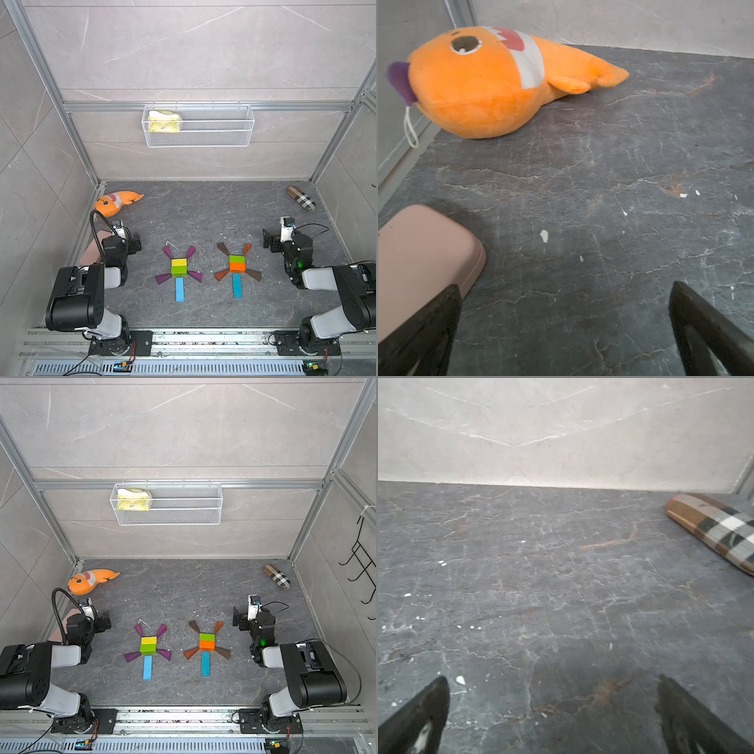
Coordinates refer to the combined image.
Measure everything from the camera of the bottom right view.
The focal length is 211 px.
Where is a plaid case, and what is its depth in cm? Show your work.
Location: (729, 534)
Opposite edges: (719, 554), (744, 513)
Span in pixels = sqrt((744 - 719)**2 + (554 - 513)**2) = 48 px
Real span ~ 5.8 cm
Depth = focal length * real span / span in pixels = 211 * 5.8 / 48 = 25.5 cm
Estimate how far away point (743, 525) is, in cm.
25.5
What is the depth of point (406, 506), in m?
0.368
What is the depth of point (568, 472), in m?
0.411
